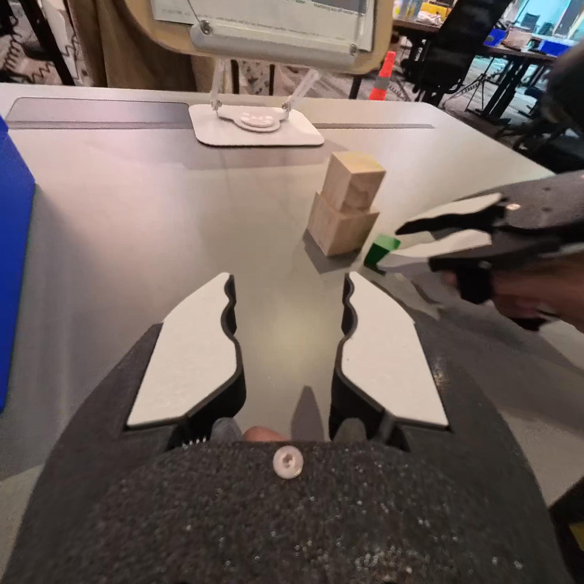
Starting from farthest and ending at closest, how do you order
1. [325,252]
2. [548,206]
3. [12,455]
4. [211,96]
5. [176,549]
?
[211,96]
[325,252]
[548,206]
[12,455]
[176,549]

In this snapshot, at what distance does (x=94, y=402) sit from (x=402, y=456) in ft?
0.247

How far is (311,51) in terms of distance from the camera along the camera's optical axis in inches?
12.42

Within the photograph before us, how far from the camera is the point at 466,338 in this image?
0.754 ft

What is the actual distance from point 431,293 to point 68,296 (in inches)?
12.38

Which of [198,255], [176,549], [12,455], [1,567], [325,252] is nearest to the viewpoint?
[176,549]

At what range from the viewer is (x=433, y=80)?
7.767 feet

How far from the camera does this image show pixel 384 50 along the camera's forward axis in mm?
359

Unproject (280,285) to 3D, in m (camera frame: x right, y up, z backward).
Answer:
(-0.011, 0.006, -0.239)

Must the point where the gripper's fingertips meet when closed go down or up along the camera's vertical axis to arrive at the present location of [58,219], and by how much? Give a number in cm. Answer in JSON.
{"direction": "up", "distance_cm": 6.4}

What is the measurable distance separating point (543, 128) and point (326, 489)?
2571 millimetres

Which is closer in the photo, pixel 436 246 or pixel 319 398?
pixel 319 398

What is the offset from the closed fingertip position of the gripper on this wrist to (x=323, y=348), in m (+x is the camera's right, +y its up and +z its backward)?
(0.027, -0.057, -0.061)

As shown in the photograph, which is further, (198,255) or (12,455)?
(198,255)

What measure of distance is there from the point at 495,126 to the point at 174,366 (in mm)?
4737

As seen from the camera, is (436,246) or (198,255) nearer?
(436,246)

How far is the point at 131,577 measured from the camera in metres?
0.036

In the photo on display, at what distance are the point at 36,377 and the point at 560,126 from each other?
247.7 centimetres

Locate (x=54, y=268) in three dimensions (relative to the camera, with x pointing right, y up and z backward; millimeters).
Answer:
(-208, 20, -215)

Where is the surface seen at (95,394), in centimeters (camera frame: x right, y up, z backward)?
(-5.3, -2.7, -6.6)

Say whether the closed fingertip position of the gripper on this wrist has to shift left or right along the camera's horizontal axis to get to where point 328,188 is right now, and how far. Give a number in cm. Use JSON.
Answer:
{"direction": "right", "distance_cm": 3.8}

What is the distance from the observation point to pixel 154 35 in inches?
10.55

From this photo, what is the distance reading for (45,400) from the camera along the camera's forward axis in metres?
0.156

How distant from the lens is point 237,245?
0.864 feet

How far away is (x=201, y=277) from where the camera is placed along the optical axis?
231 mm

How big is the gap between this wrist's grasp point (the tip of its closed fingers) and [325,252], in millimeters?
136

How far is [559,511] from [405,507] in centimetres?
22.0
